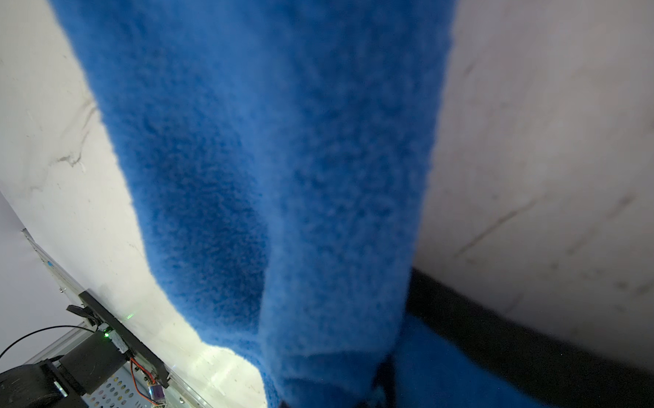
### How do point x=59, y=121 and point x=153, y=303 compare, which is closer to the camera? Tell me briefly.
Looks like point x=59, y=121.

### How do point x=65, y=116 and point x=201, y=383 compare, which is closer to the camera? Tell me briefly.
Looks like point x=65, y=116.

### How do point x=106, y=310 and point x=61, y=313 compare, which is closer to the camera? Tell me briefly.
Looks like point x=106, y=310.

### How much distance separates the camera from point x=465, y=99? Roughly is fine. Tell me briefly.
0.05 meters.

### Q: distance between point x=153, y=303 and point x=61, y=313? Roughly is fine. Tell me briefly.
roughly 0.61 meters

